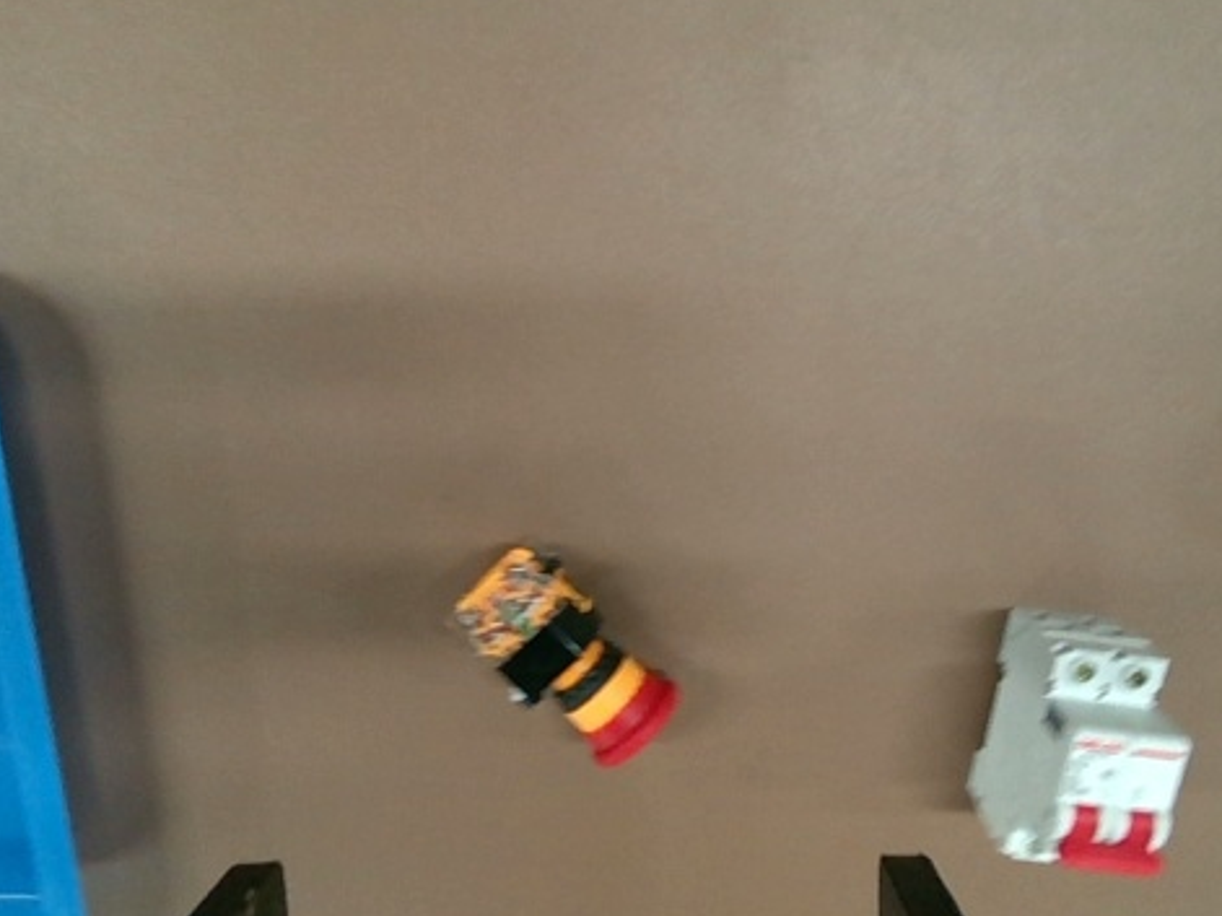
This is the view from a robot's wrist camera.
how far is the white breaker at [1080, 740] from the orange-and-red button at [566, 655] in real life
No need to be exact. 16 centimetres
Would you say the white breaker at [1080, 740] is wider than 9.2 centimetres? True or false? false
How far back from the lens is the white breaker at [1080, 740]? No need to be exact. 30 centimetres
